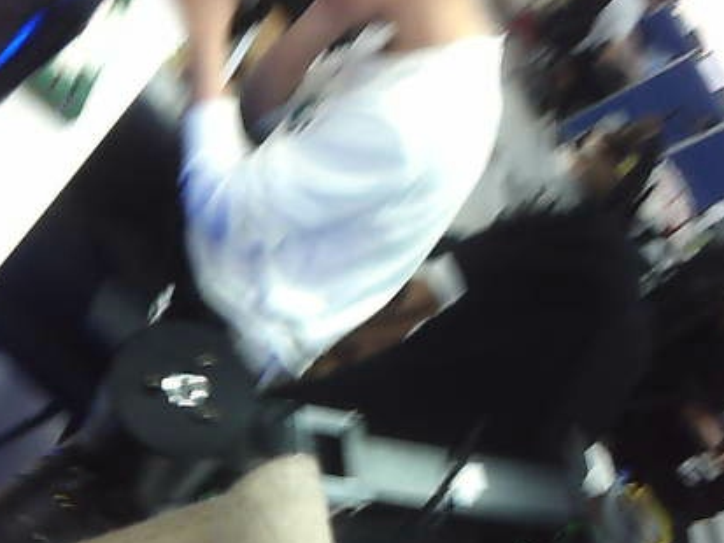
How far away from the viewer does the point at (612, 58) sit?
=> 492.5 cm
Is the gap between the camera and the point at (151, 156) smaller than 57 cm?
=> no
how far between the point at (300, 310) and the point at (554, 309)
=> 33.4 cm
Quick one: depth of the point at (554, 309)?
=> 105.3 cm
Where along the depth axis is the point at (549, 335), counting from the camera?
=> 104.1 cm
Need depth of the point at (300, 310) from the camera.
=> 100.5 cm
